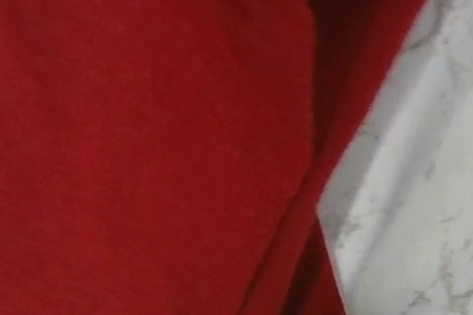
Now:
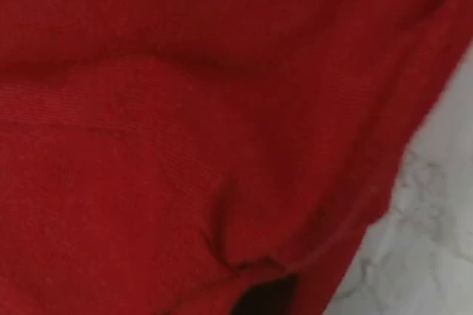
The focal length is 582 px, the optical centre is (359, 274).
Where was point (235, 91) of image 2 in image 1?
out of view
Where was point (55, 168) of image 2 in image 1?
out of view
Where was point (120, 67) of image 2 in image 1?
out of view
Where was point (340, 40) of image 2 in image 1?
out of view
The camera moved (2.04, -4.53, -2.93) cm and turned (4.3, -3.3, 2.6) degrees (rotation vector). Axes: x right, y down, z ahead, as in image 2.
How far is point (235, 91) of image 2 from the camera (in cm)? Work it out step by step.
Match in image 1: out of view, so can't triangulate
Depth ≈ 12.5 cm
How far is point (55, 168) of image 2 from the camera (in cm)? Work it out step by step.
Match in image 1: out of view, so can't triangulate
Depth ≈ 13.3 cm
